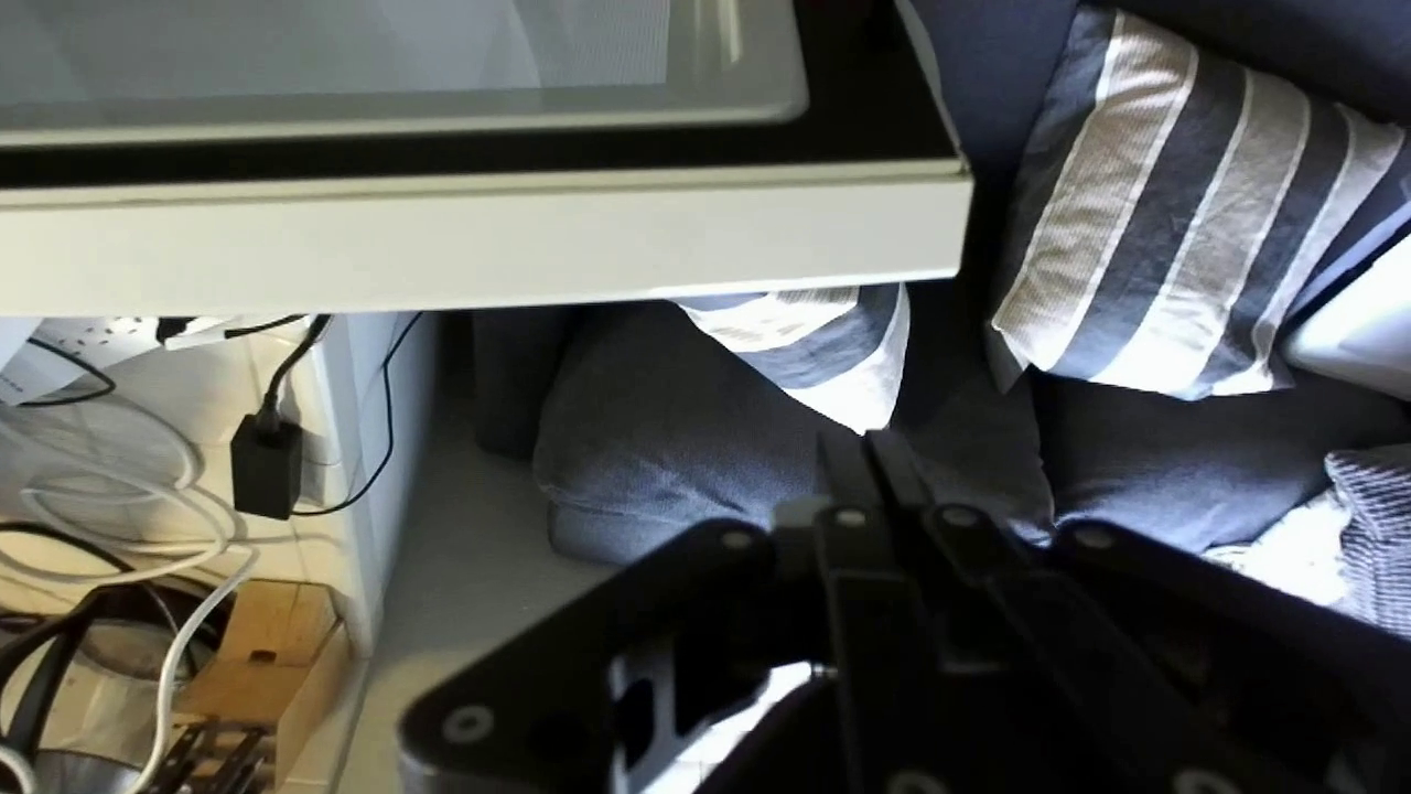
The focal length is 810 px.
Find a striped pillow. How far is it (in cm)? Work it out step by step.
Pixel: (1197, 178)
Edges: (1021, 175), (1297, 293)
Size in pixels = sqrt((1297 - 1021)**2 + (293 - 175)**2) = 300 px
Actual size ~ 35.7 cm
Distance from the camera = focal length * actual size / size in pixels = 810 * 35.7 / 300 = 96.4 cm
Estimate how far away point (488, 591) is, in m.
1.080
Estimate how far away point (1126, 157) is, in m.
0.937
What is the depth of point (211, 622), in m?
0.862
